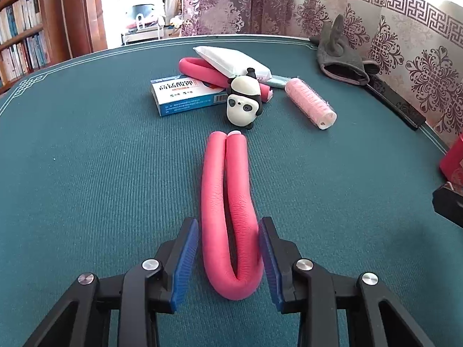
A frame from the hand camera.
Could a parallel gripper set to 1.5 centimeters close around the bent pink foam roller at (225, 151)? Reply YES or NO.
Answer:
NO
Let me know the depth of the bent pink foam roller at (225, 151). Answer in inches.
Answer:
6.4 inches
